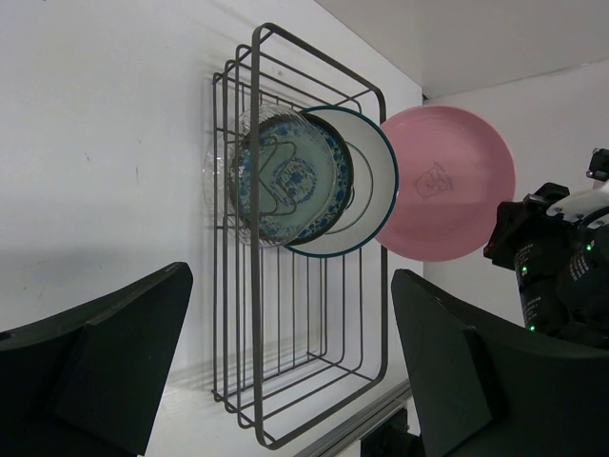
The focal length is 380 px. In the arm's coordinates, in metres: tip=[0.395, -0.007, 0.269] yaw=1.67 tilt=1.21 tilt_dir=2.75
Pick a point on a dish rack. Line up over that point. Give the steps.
Dish rack: pixel (301, 321)
Going straight down, the gripper lands at: (60, 266)
Gap right in the image ≈ 0.320 m
Gap up in the image ≈ -0.081 m
Image right, in the arm's axes = (cos(yaw), sin(yaw)) = (cos(1.67), sin(1.67)) = (-0.099, 0.995)
Image up, in the arm's axes = (-sin(yaw), cos(yaw)) = (-0.995, -0.099)
Move = gap right × image right + gap up × image up = 0.320 × (-0.099, 0.995) + (-0.081) × (-0.995, -0.099) = (0.049, 0.326) m
Target = tip + move = (0.395, -0.007) + (0.049, 0.326) = (0.444, 0.319) m
Length of the move = √(0.049² + 0.326²) = 0.330 m
Lined up before moving (within 0.02 m)? 0.330 ≥ 0.02, so no
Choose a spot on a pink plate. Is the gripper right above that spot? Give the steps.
Pink plate: pixel (455, 161)
Going straight down, the gripper lands at: (60, 266)
Gap right in the image ≈ 0.374 m
Gap up in the image ≈ 0.137 m
Image right, in the arm's axes = (cos(yaw), sin(yaw)) = (cos(1.67), sin(1.67)) = (-0.099, 0.995)
Image up, in the arm's axes = (-sin(yaw), cos(yaw)) = (-0.995, -0.099)
Move = gap right × image right + gap up × image up = 0.374 × (-0.099, 0.995) + 0.137 × (-0.995, -0.099) = (-0.173, 0.359) m
Target = tip + move = (0.395, -0.007) + (-0.173, 0.359) = (0.222, 0.352) m
Length of the move = √((-0.173)² + 0.359²) = 0.399 m
Lined up (within 0.02 m)? 0.399 ≥ 0.02, so no
